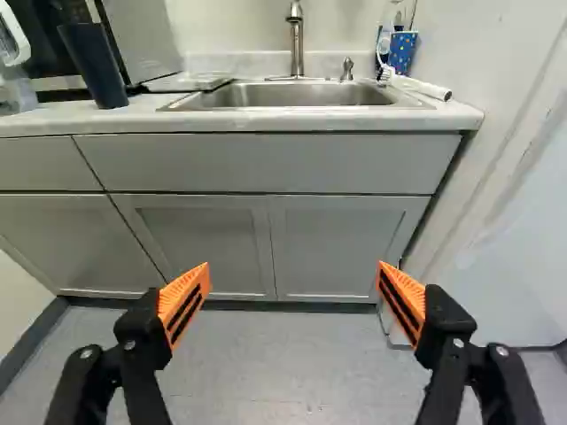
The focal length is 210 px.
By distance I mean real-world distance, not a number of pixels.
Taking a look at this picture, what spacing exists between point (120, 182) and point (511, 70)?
901 mm

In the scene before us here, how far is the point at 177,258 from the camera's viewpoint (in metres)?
0.777

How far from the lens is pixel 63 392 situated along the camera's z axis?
8.2 cm

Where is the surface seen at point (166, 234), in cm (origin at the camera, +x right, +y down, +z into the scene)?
(-41.1, 4.2, 69.1)

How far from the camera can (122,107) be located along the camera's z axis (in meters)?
0.508

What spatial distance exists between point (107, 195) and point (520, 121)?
0.953 meters

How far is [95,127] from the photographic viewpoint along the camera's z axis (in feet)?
1.531

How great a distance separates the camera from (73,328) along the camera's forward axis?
2.960ft

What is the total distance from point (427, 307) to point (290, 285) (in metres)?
0.765

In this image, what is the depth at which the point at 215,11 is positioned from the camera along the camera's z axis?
0.777 m

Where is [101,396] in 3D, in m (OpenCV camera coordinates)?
(-0.093, 0.086, 0.099)

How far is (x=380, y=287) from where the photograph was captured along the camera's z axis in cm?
17.4

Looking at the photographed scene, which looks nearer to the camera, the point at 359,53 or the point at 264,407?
the point at 264,407

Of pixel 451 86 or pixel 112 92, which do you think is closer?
pixel 112 92

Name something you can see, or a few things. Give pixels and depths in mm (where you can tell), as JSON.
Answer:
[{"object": "dark cup", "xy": [93, 66], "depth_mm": 444}, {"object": "flat tray", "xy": [188, 81]}]

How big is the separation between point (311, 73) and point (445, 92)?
569 mm

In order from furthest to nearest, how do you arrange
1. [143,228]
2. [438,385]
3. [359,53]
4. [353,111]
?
[359,53]
[143,228]
[353,111]
[438,385]

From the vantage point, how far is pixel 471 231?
465 millimetres
